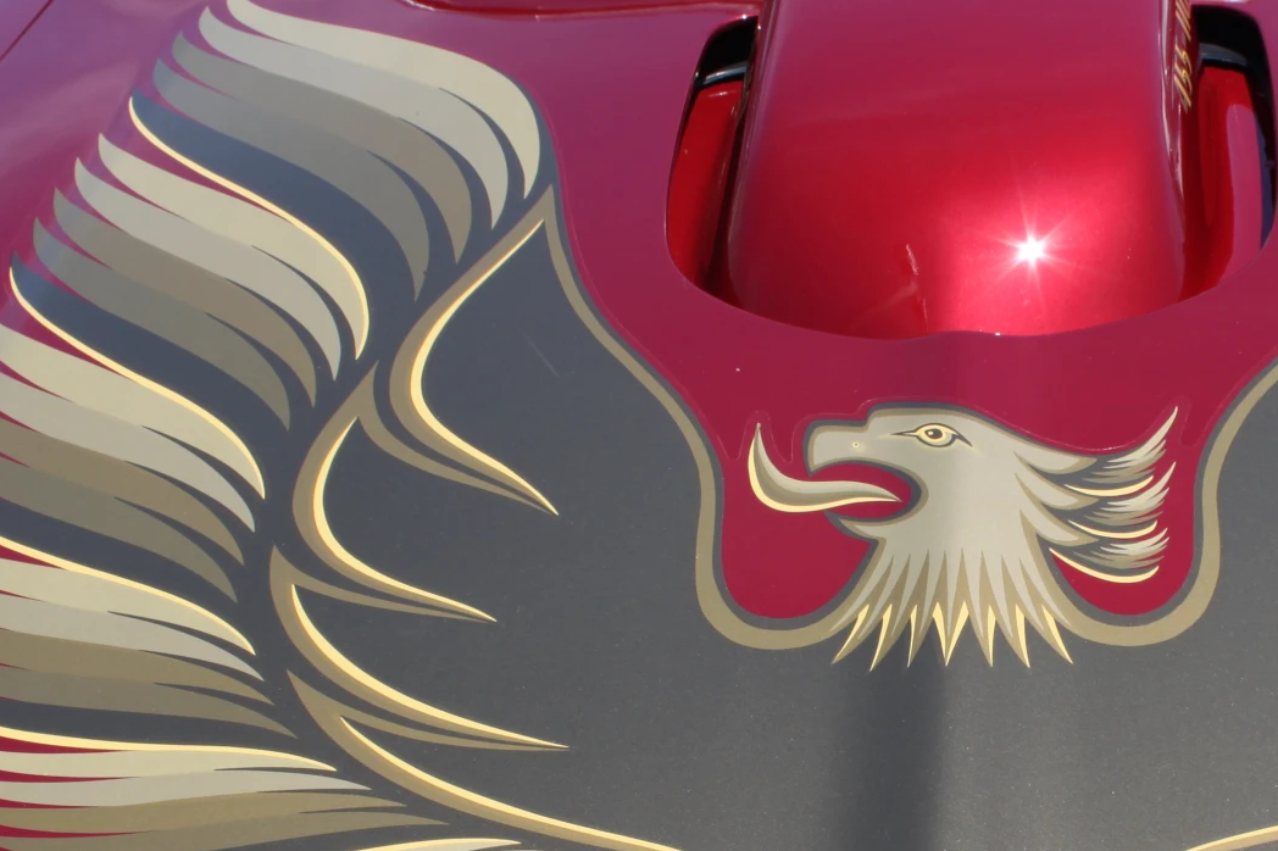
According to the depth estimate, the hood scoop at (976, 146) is 1.90 meters from the camera.
